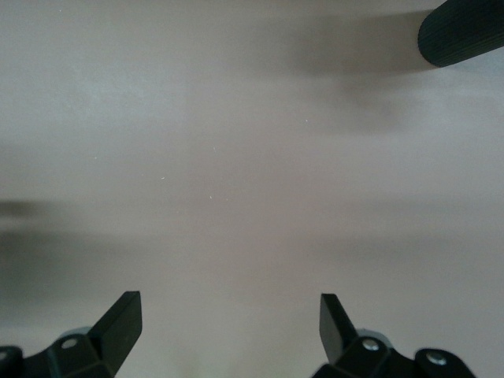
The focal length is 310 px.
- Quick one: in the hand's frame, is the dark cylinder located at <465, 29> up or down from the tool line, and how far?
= Up by 23.9 cm.
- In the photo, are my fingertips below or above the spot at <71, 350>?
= Above.
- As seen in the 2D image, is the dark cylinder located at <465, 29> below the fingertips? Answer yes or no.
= No.
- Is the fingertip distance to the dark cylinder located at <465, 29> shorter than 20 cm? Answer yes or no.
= No.
